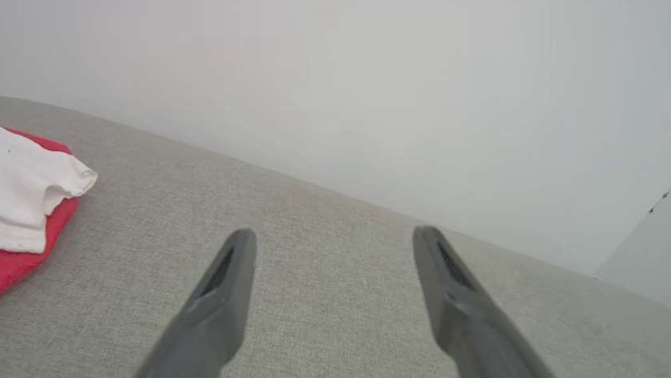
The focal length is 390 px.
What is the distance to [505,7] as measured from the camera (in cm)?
54.5

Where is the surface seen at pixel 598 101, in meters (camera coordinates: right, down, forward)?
(0.415, -0.138, 0.617)

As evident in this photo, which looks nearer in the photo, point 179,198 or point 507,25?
point 179,198

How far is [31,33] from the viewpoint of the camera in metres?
0.524

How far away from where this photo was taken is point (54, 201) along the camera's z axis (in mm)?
247

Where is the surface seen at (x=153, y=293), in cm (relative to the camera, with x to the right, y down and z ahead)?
(-11.8, 6.8, 25.2)

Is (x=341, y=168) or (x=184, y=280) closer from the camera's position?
(x=184, y=280)

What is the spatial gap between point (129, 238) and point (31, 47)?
0.424 m

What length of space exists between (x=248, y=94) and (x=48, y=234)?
1.238 feet

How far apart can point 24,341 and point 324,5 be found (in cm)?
48.6

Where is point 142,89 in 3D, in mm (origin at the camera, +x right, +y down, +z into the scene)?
(-272, -140, 563)

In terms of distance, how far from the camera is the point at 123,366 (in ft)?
0.678

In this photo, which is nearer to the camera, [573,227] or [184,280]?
[184,280]

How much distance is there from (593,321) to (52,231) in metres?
0.508

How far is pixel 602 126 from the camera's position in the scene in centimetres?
63.7

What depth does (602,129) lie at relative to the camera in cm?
63.9

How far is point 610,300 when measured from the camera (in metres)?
0.497

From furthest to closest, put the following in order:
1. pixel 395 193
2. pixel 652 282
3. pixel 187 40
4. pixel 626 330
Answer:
1. pixel 652 282
2. pixel 395 193
3. pixel 187 40
4. pixel 626 330

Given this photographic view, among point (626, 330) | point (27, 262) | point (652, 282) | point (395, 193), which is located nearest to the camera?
point (27, 262)

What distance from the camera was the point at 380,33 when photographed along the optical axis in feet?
1.807

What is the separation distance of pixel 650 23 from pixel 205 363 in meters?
0.742

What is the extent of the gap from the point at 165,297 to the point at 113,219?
0.087 metres

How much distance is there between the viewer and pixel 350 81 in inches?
22.82
